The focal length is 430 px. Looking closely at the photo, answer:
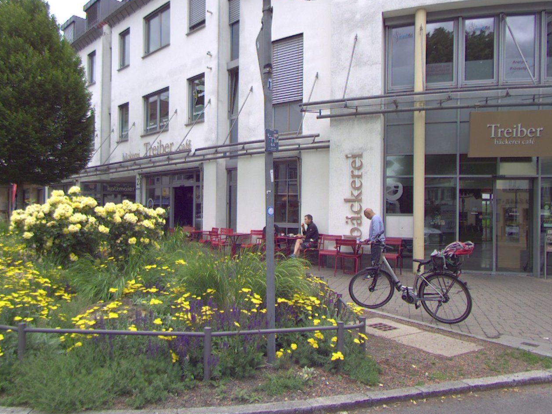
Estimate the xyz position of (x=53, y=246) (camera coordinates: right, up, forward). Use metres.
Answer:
(-3.39, -0.57, 6.25)

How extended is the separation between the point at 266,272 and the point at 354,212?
7.02 metres

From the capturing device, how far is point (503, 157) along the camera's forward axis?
1147 cm

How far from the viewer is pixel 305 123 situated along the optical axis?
12.2 m

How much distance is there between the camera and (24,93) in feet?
41.7

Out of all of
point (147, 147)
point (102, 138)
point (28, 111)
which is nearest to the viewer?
point (28, 111)

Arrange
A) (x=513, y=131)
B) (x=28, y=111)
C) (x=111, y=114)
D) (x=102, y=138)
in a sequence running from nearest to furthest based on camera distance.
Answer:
(x=513, y=131) → (x=28, y=111) → (x=111, y=114) → (x=102, y=138)

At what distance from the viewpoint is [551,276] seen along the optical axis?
1067cm

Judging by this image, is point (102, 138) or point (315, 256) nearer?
point (315, 256)

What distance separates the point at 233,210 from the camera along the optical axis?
13.6 meters

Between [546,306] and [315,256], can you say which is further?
[315,256]

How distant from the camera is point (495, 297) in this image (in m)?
8.10

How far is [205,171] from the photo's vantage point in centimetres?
1468

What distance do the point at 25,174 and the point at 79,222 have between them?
934cm

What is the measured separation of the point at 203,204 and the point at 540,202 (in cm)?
947

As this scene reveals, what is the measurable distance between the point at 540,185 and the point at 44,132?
16.4 meters

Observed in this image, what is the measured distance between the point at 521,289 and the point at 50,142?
1359 centimetres

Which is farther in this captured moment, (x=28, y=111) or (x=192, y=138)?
(x=192, y=138)

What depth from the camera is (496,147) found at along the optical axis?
10537 mm

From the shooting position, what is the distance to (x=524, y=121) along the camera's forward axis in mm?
10409

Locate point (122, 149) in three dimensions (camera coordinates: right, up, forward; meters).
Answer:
(-6.89, 2.48, 18.73)

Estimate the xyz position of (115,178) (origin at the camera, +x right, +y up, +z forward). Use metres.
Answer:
(-8.56, 1.45, 22.27)

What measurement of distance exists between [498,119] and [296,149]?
4.80m
